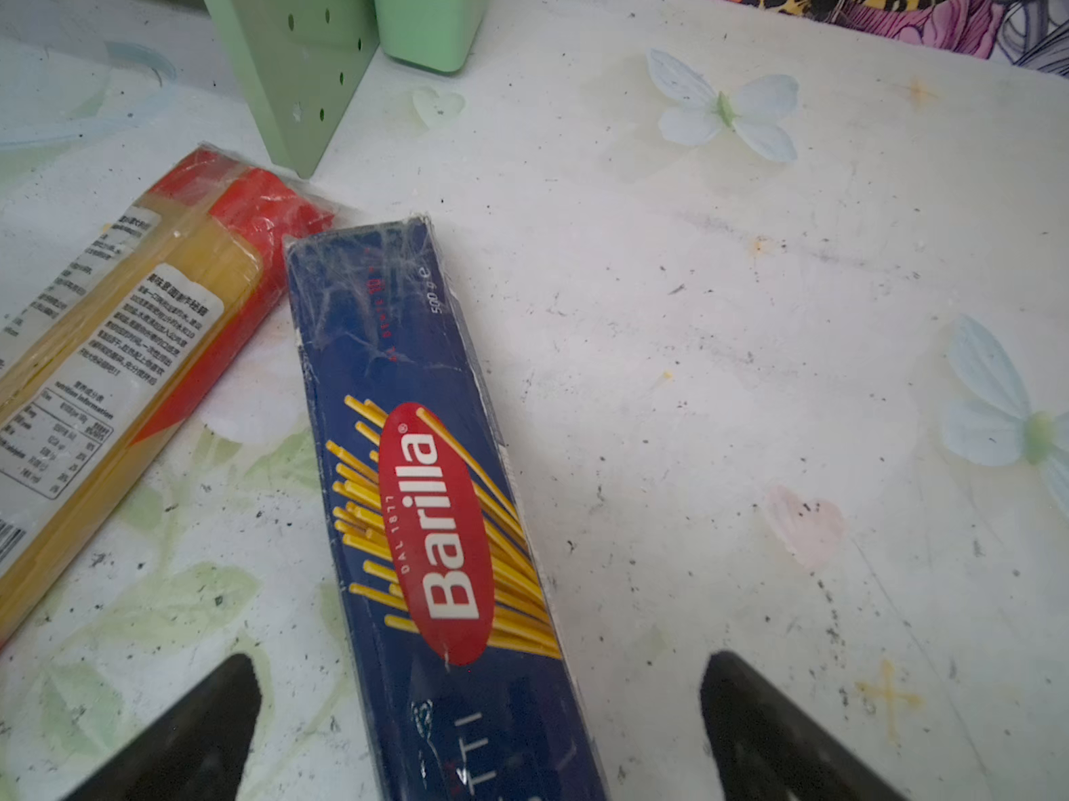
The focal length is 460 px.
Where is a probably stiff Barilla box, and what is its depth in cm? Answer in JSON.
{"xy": [464, 678], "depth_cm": 13.9}
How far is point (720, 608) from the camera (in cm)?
19.1
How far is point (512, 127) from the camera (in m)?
0.28
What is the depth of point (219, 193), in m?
0.21
